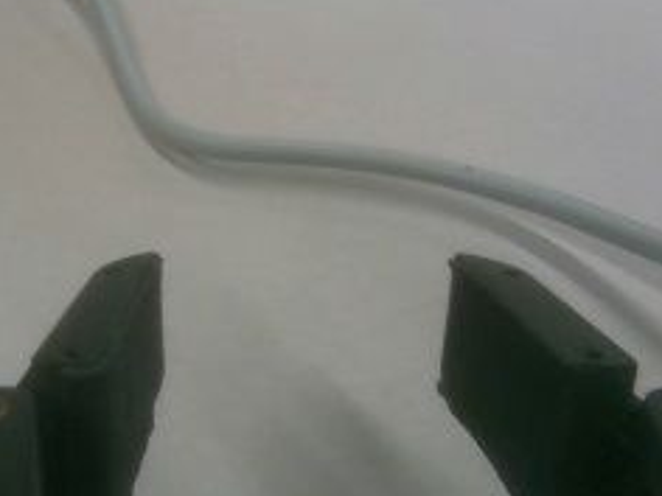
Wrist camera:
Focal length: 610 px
I need to know which of the spot at pixel (144, 71) and the spot at pixel (542, 304) is farther from the camera. Reply in plain English. -> For the spot at pixel (144, 71) versus the spot at pixel (542, 304), the deeper object is the spot at pixel (144, 71).
Does the spot at pixel (1, 410) lie beyond 9 centimetres of the camera? Reply YES or NO. -> NO
what is distance of the spot at pixel (155, 18) to the camera
A rough figure will do. Reply in plain English. -> In this image, the depth of the spot at pixel (155, 18) is roughly 23 centimetres.
Which is nearer to us in this shot, the spot at pixel (368, 46) or the spot at pixel (450, 466)? Reply in plain English. -> Depth-wise, of the spot at pixel (368, 46) and the spot at pixel (450, 466), the nearer is the spot at pixel (450, 466).
Can you tell how far the spot at pixel (74, 491) is from the camera? A rough figure will do. Reply in plain English. -> Looking through the camera, the spot at pixel (74, 491) is about 7 centimetres away.
How far apart are the spot at pixel (144, 71) and the spot at pixel (1, 410) in real space, point to point? A rough figure will do. Reply in plain English. -> The actual distance between the spot at pixel (144, 71) and the spot at pixel (1, 410) is close to 17 centimetres.
